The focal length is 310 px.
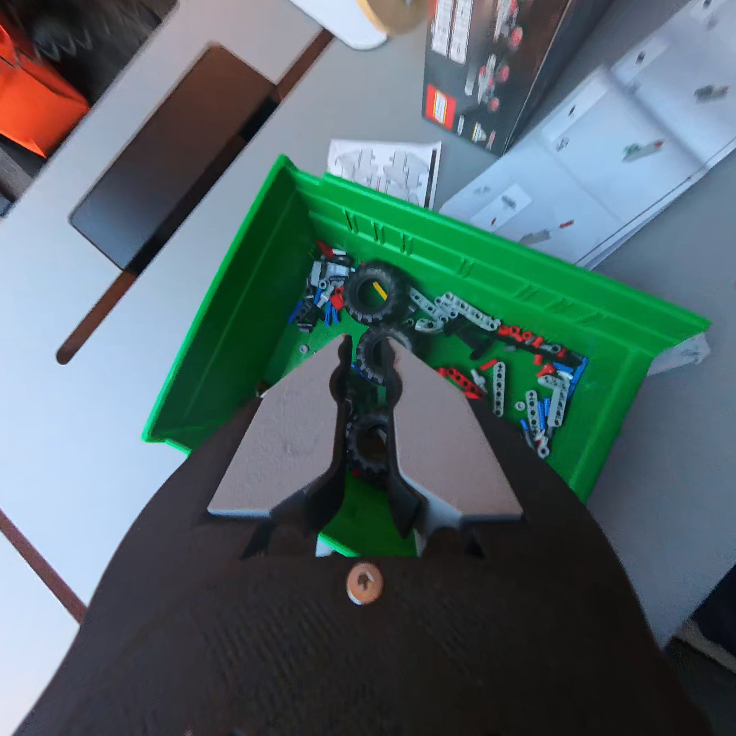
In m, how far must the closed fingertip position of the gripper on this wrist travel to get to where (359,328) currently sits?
0.142

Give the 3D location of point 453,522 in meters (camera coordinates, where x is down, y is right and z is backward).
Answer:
(0.032, 0.018, -0.064)

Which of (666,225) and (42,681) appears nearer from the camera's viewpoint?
(666,225)

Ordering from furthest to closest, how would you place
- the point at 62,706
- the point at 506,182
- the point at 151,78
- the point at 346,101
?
the point at 151,78, the point at 346,101, the point at 506,182, the point at 62,706

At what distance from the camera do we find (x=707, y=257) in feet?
0.876

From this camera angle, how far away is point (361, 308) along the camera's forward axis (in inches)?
10.59

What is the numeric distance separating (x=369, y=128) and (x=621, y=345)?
302 mm

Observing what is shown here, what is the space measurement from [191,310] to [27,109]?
152.7 cm

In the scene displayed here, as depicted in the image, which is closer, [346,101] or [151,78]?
[346,101]

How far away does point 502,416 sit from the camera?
0.273 meters

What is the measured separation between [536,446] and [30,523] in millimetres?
502

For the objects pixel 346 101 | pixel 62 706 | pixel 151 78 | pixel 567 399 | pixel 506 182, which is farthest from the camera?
pixel 151 78

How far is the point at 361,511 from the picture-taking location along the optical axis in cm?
22.8

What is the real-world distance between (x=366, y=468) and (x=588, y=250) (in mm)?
268

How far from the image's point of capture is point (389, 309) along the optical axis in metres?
0.262

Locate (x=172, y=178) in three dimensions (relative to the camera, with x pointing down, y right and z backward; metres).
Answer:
(-0.202, -0.209, -0.330)

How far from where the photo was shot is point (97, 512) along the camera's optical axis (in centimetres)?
31.0

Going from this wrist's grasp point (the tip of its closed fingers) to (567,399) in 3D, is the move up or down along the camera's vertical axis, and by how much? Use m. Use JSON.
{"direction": "down", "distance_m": 0.042}

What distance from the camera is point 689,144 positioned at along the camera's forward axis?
0.878ft

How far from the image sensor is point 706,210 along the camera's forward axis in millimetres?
270

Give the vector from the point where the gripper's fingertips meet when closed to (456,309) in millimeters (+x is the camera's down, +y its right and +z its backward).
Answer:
(-36, 79, -121)

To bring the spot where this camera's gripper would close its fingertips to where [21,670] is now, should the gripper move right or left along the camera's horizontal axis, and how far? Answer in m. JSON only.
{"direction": "left", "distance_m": 0.342}

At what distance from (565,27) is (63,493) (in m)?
0.573

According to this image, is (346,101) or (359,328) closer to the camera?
(359,328)

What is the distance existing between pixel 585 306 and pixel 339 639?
0.750 ft

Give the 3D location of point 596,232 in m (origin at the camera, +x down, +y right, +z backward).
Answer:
(-0.118, 0.199, -0.269)

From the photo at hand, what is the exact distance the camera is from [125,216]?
33.2cm
